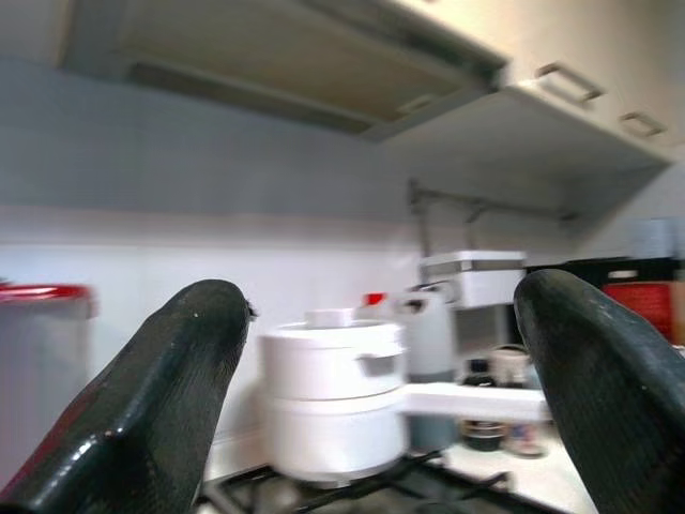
Q: Find which of the point at (596, 115) and the point at (491, 155) lies farther from the camera.
A: point at (491, 155)
Q: Depth to the point at (359, 394), please. [centimeters] Number only.
A: 50.2
Q: What is the distance between the camera and the point at (367, 277)? [centimeters] Number only.
A: 84.4
